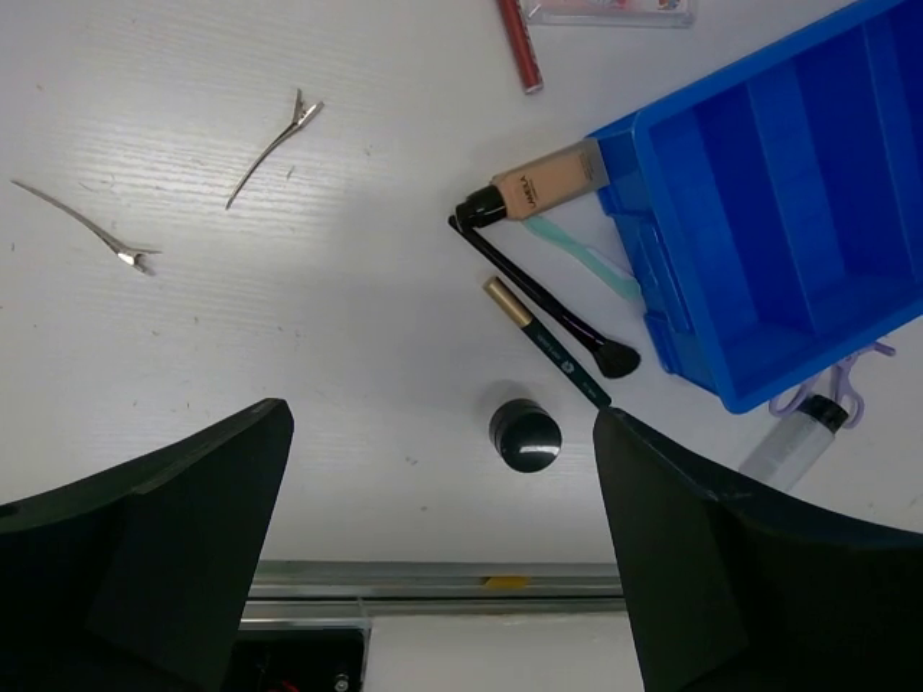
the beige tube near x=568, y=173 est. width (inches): 1.2
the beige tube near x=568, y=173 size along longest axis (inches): 2.7
